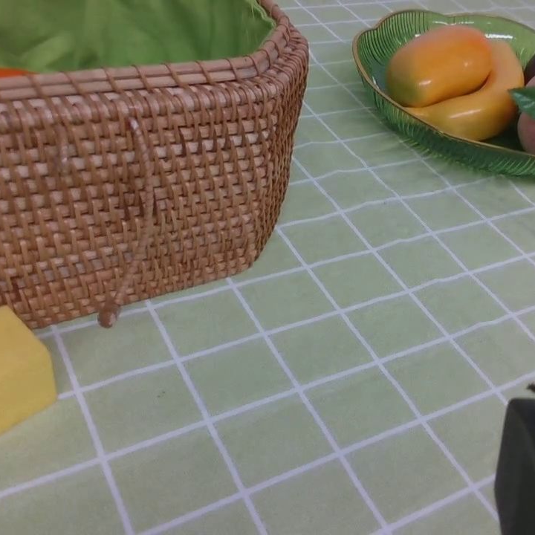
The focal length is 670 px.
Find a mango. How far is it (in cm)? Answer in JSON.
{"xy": [440, 65], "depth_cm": 51.8}
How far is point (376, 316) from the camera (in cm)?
38.2
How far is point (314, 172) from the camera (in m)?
0.49
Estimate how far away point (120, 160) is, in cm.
29.0
